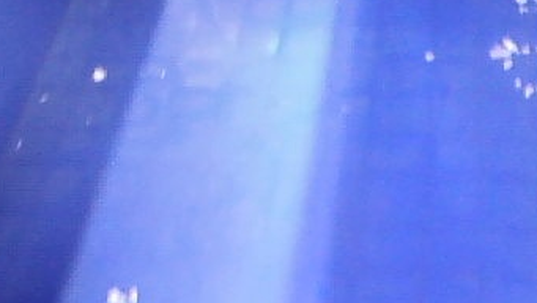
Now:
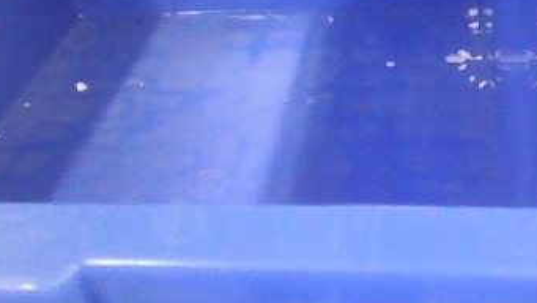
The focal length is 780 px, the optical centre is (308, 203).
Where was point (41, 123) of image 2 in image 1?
[62, 129]
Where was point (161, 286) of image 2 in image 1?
out of view
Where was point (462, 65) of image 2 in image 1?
[507, 62]
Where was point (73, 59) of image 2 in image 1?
[86, 31]
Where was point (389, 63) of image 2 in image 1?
[428, 56]
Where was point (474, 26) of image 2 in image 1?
[522, 0]
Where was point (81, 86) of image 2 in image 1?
[98, 73]
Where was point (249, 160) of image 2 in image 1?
[283, 192]
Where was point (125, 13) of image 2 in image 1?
out of view
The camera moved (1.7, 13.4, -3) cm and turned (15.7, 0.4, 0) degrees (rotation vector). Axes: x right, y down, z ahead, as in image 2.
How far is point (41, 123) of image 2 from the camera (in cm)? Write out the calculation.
In image 1: (62, 129)
Lens distortion: small
With the camera's turn undone = (62, 129) rotated by (-15.7, -0.4, 0) degrees = (53, 345)
Parallax in y = 345 - 123 = 222 px
Pixels from centre = 345 - 203 = 142 px
Depth = (focal length × move down - pixels from centre × move ahead) / parallax = (780 × 13.4 - 142 × (-3)) / 222 = (10452 - (-426)) / 222 = 10878 / 222 = 49.0 cm
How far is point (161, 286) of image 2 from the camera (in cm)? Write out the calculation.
In image 1: out of view, so can't triangulate
Estimated depth ≈ 12.0 cm
